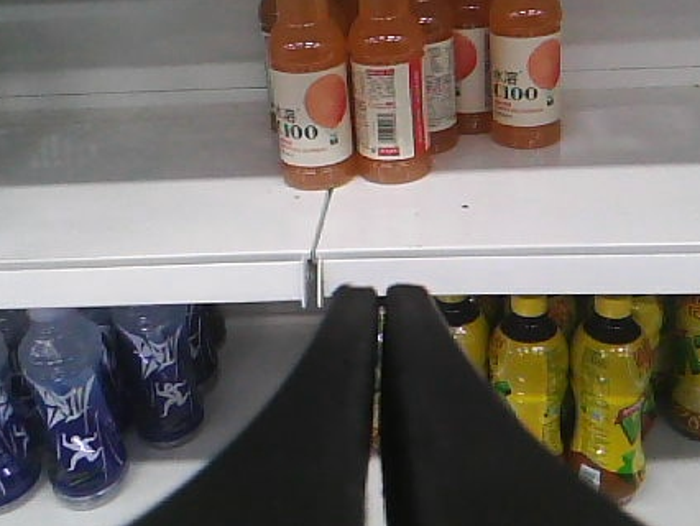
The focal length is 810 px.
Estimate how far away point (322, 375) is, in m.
0.089
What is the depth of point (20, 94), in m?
0.913
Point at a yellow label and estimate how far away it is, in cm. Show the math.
Location: (610, 373)
Endpoints: (577, 399), (643, 403)
Size in pixels = √((643 − 577)² + (403 − 399)²) = 66 px
Actual size ≈ 5.3 cm
Distance from the camera = focal length × actual size / size in pixels = 810 × 5.3 / 66 = 65.0 cm
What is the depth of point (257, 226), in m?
0.628
